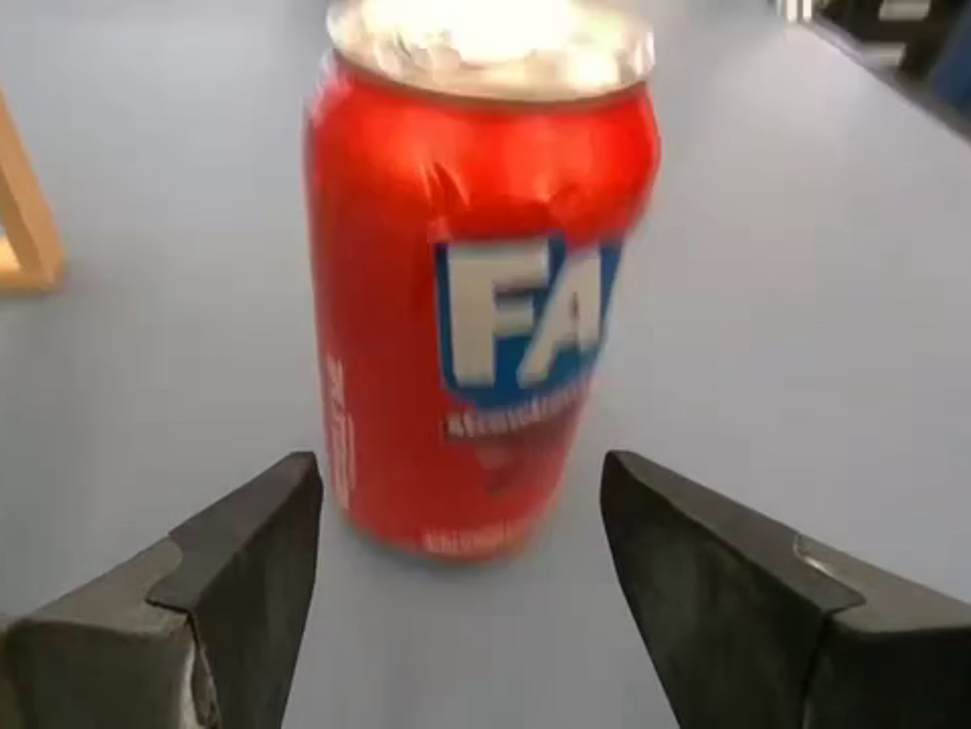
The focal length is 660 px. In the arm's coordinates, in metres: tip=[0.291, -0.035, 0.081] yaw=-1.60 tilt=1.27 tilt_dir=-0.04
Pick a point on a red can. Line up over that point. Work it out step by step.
Red can: at (482, 144)
Going straight down, the gripper lands at: (437, 677)
Offset right in the image ≈ 0.000 m
Offset up in the image ≈ 0.020 m
Image right, in the arm's axes = (cos(yaw), sin(yaw)) = (cos(-1.60), sin(-1.60)) = (-0.029, -1.000)
Image up, in the arm's axes = (-sin(yaw), cos(yaw)) = (1.000, -0.029)
Move = offset right * image right + offset up * image up = 0.000 * (-0.029, -1.000) + 0.020 * (1.000, -0.029) = (0.020, -0.001) m
New position = tip + move = (0.291, -0.035) + (0.020, -0.001) = (0.311, -0.036) m
Length of the move = sqrt(0.020^2 + (-0.001)^2) = 0.02002 m
Lined up already (within 0.02 m)? 0.02002 >= 0.02, so no
